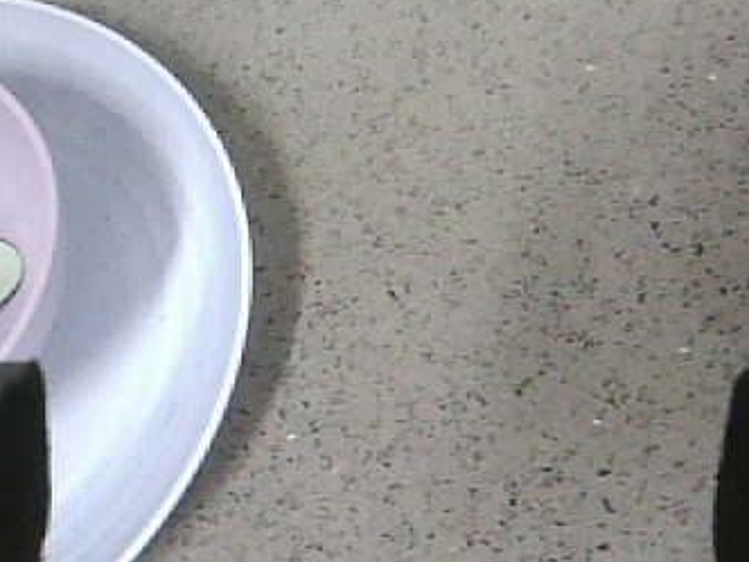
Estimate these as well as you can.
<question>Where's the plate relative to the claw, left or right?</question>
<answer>Left.</answer>
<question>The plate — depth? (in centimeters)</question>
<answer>33.3 centimeters.</answer>
